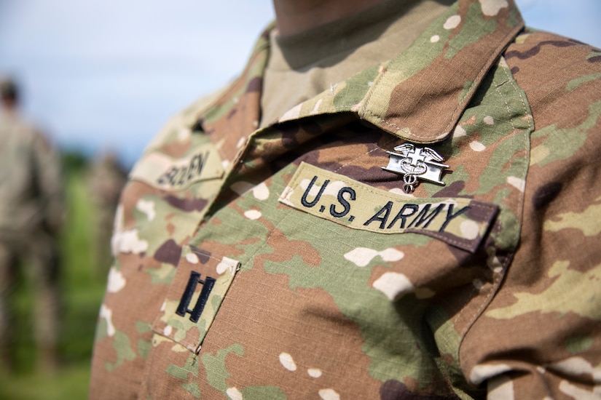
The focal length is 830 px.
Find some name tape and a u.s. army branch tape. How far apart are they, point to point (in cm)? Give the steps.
Name tape: pixel (178, 168), depth ≈ 60.4 cm
U.s. army branch tape: pixel (386, 208), depth ≈ 47.2 cm
Difference in the image plane ≈ 14.0 cm
Depth difference = 60.4 - 47.2 = 13.2 cm
Straight-line distance = √(difference in the image plane² + depth difference²) = √(14.0² + 13.2²) = 19.2 cm
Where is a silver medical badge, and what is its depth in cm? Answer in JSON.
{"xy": [415, 165], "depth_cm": 47.6}
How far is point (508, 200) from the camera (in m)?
0.436
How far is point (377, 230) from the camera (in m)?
0.467
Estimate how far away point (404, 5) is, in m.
0.530
